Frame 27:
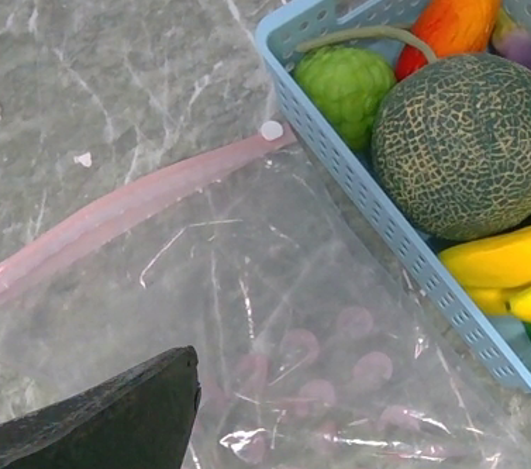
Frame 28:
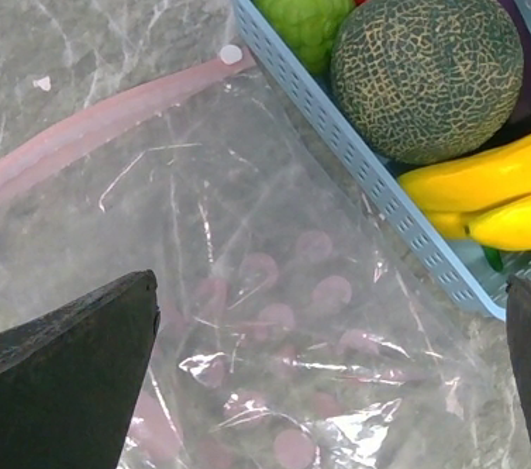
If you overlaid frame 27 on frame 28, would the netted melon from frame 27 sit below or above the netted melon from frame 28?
Below
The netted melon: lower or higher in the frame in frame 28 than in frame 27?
Higher
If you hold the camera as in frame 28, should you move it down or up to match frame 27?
Up
